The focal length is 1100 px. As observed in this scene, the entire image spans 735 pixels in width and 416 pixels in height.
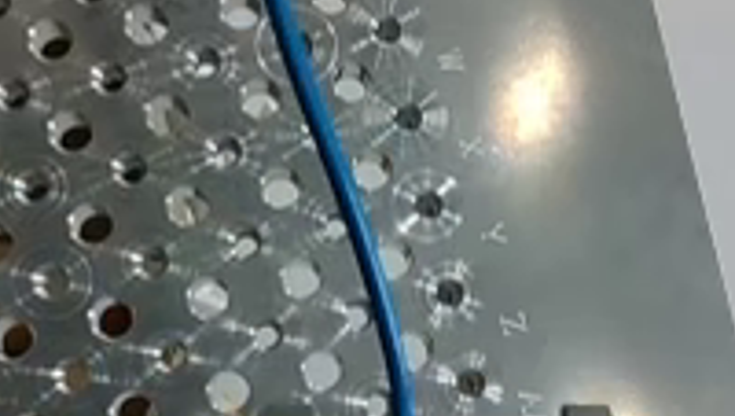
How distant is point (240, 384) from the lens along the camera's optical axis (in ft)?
0.76

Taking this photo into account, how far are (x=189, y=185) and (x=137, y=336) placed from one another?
1.32 inches

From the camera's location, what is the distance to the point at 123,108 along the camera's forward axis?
23.9 cm

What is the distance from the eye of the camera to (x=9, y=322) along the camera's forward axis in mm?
229

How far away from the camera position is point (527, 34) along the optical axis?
9.93 inches

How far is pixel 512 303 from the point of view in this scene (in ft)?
0.79

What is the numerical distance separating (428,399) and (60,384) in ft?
0.25

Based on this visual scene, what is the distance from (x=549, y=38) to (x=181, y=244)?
3.70 inches

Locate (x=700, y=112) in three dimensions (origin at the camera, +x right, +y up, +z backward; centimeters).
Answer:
(7.8, 2.2, -25.9)

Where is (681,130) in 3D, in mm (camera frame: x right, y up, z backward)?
(71, 17, -251)

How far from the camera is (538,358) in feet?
0.78

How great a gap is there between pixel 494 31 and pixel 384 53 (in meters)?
0.03

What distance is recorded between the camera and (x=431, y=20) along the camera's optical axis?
25.1 centimetres

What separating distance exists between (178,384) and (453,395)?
5.8 centimetres

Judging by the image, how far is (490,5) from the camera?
9.95 inches

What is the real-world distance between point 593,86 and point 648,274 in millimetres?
44

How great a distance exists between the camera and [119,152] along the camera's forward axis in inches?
9.35

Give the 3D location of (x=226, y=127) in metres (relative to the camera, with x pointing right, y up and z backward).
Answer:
(-0.030, 0.017, -0.241)
